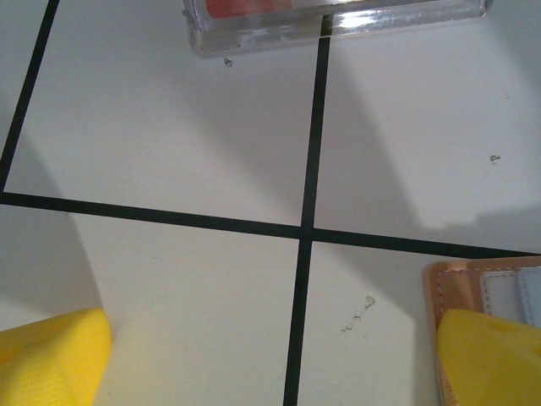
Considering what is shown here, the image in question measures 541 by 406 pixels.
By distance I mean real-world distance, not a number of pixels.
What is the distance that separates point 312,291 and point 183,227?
0.044 meters

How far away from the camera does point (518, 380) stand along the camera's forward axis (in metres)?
0.066

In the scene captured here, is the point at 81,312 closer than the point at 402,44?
Yes

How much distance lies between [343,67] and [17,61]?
0.373 ft

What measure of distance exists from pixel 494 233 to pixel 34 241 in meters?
0.142

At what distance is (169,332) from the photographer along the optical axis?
97 mm

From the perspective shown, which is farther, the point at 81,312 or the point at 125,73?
the point at 125,73

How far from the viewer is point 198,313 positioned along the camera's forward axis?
0.098 metres

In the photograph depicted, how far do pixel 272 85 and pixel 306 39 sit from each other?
2.1 centimetres

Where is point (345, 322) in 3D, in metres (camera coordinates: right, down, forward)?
(0.022, 0.034, 0.097)

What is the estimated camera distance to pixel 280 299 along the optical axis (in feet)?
0.323

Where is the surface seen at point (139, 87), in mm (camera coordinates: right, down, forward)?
(-44, -40, 113)

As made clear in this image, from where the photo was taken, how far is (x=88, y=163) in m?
0.108

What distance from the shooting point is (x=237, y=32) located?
113 mm

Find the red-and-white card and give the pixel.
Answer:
(338, 13)

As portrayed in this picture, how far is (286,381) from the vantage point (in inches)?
3.69

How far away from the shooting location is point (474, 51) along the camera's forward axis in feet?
0.377
